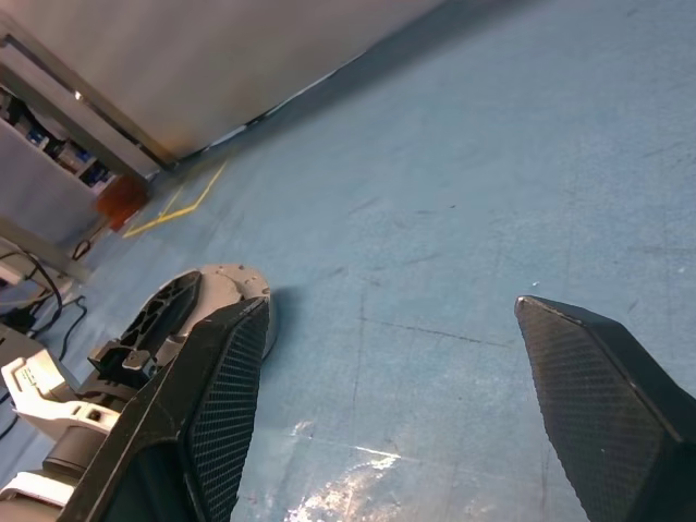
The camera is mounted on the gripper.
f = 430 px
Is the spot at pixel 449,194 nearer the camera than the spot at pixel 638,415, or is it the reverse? the spot at pixel 638,415
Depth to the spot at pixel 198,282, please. 0.303 m
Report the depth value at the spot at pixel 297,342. 0.279 m
